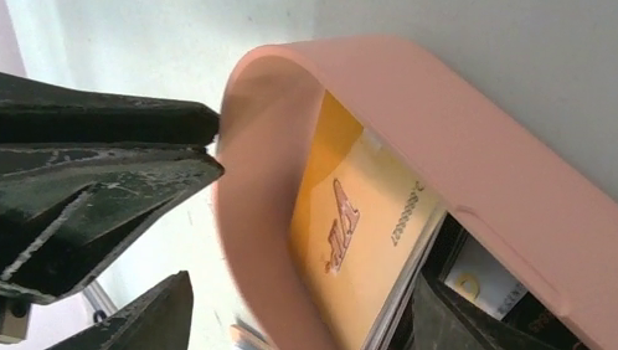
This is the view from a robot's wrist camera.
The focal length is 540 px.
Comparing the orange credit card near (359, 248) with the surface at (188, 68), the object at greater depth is the surface at (188, 68).
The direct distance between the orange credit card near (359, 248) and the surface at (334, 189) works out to 0.8 inches.
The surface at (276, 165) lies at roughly 7.1 inches from the camera.
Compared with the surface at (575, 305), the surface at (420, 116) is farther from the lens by 1.2 inches.
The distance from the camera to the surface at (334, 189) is 6.3 inches.
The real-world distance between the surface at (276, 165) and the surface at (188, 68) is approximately 4.9 inches.
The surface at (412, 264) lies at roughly 5.5 inches from the camera.
